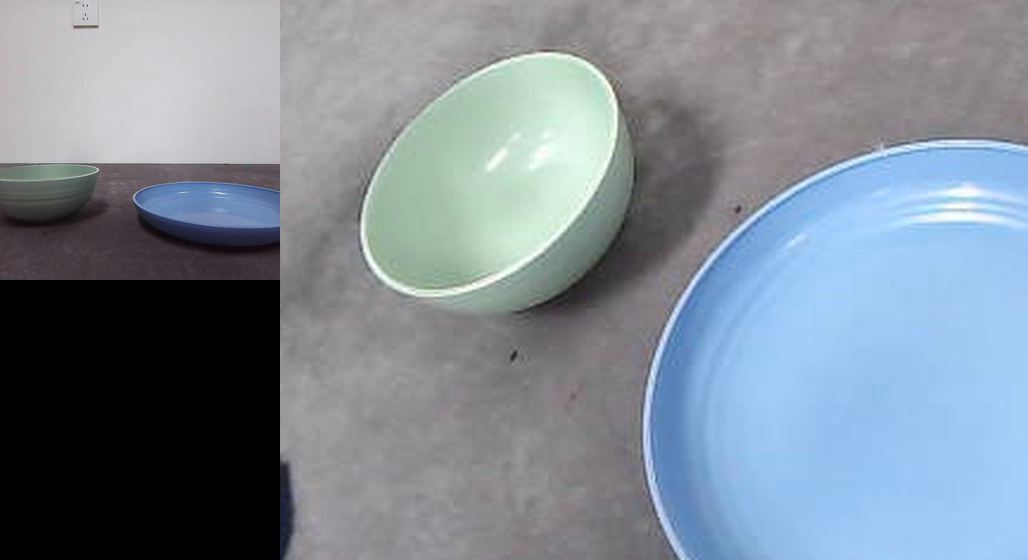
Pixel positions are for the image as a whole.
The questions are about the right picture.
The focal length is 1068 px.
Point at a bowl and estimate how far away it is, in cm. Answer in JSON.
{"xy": [497, 186], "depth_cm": 55.1}
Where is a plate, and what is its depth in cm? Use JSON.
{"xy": [936, 399], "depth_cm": 38.1}
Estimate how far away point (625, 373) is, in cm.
45.0
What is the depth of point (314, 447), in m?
0.506
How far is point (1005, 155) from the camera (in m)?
0.400
